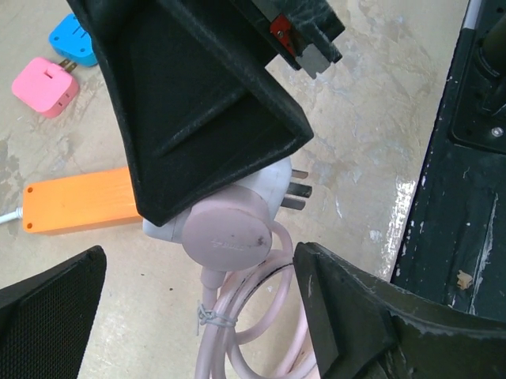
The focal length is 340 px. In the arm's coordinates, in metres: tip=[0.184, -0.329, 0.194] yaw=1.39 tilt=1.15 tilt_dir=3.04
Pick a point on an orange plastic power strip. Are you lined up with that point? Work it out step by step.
Orange plastic power strip: pixel (84, 201)
Spot straight below the gripper: (206, 248)
Gap right in the picture ≈ -0.148 m
Gap up in the picture ≈ 0.066 m
Picture right, in the arm's axes = (cos(yaw), sin(yaw)) = (cos(1.39), sin(1.39)) = (0.180, 0.984)
Picture up, in the arm's axes = (-sin(yaw), cos(yaw)) = (-0.984, 0.180)
Move = gap right × picture right + gap up × picture up = -0.148 × (0.180, 0.984) + 0.066 × (-0.984, 0.180) = (-0.092, -0.134) m
Goal = tip + move = (0.184, -0.329) + (-0.092, -0.134) = (0.092, -0.463) m
Length of the move = √((-0.092)² + (-0.134)²) = 0.163 m
Lined up (within 0.02 m)? 0.163 ≥ 0.02, so no
